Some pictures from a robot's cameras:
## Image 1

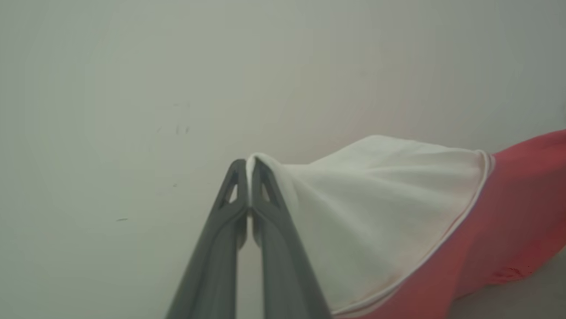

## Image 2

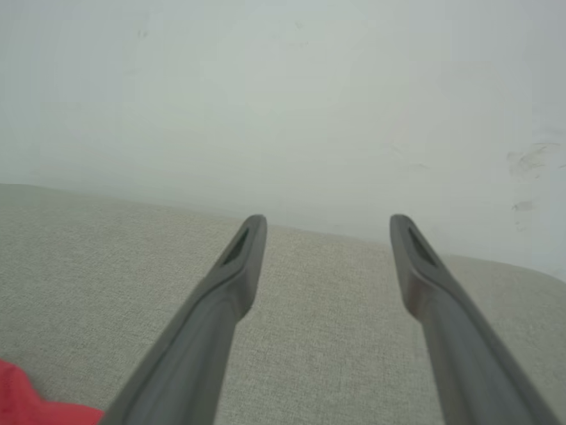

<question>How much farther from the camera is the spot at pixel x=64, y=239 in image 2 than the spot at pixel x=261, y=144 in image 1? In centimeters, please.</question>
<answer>7.1 centimetres.</answer>
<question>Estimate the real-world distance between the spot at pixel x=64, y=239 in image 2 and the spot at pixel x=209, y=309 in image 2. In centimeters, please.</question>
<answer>44.1 centimetres.</answer>
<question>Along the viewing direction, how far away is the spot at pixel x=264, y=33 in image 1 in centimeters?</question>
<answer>32.5 centimetres.</answer>
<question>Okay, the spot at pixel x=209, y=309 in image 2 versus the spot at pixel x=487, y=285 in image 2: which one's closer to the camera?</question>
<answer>The spot at pixel x=209, y=309 in image 2.</answer>
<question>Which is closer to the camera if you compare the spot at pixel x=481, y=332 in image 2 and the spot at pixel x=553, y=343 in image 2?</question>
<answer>The spot at pixel x=481, y=332 in image 2.</answer>
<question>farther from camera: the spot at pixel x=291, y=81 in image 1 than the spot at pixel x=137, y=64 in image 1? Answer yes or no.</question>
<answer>Yes.</answer>
